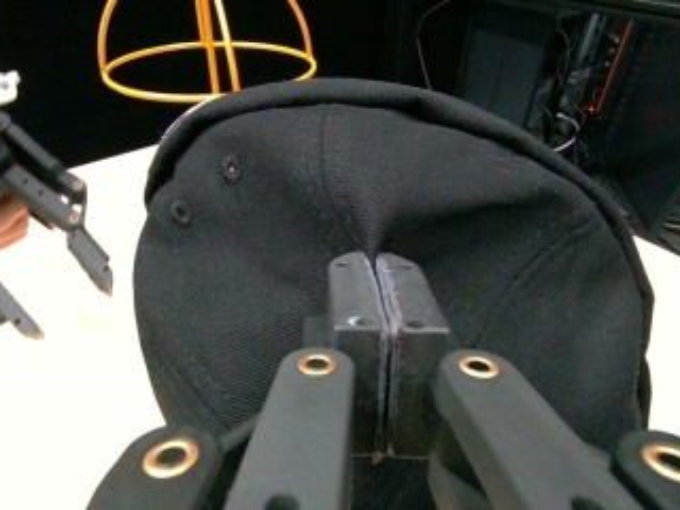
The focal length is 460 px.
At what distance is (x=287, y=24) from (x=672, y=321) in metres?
1.240

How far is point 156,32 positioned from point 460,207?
1220mm

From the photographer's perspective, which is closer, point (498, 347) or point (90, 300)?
point (498, 347)

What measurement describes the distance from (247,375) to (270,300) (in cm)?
1.9

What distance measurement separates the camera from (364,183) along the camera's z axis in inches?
4.46

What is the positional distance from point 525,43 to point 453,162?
1.440 meters

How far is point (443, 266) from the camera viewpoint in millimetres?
123

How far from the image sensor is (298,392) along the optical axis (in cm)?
6.3

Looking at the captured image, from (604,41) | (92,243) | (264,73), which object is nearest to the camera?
(92,243)

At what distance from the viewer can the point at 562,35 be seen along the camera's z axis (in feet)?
5.038

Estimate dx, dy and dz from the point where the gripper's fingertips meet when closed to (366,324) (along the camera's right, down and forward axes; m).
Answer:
(0.000, 0.005, -0.033)

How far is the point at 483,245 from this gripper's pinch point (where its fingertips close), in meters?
0.036

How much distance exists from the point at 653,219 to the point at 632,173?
0.838ft

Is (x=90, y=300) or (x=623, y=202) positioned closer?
(x=90, y=300)

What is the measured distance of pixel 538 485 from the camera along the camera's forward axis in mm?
50

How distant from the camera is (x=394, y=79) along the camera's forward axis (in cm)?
159.2

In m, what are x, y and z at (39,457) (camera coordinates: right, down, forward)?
(-0.196, 0.132, 0.291)

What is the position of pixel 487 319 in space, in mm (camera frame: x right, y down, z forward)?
(38, 17, 121)

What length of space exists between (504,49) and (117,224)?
4.263 feet

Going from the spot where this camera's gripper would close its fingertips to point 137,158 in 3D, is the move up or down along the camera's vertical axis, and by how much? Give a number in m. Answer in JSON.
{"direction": "up", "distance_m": 0.137}

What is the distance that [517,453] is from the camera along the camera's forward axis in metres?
0.054

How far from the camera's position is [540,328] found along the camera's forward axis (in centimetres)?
12.7

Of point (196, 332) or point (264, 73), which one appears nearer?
point (196, 332)

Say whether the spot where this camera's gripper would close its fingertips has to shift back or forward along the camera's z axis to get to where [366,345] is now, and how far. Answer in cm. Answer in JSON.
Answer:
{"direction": "back", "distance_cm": 3.4}

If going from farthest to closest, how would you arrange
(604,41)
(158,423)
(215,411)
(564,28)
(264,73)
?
(604,41) → (564,28) → (264,73) → (158,423) → (215,411)

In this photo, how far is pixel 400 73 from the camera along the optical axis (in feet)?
5.168

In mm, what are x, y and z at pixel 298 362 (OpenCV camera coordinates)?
(-6, 16, 70)
